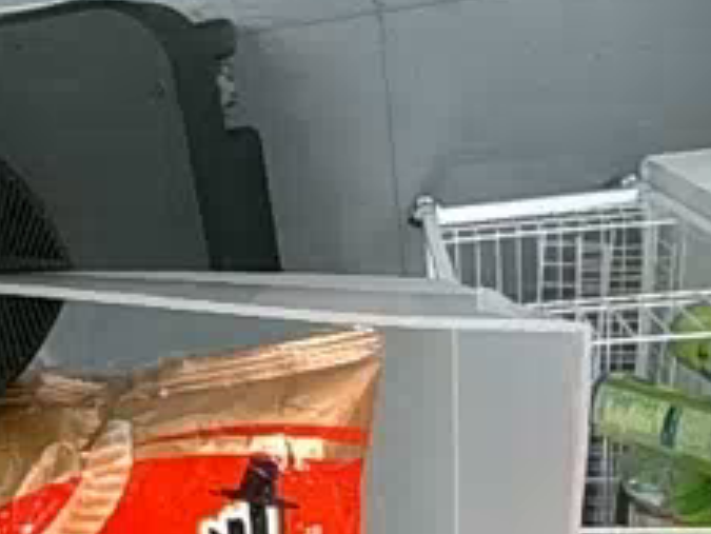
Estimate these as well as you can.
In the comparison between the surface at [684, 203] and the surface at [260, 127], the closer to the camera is the surface at [684, 203].
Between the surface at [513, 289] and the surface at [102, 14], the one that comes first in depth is the surface at [102, 14].
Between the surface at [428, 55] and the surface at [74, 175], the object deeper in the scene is the surface at [428, 55].
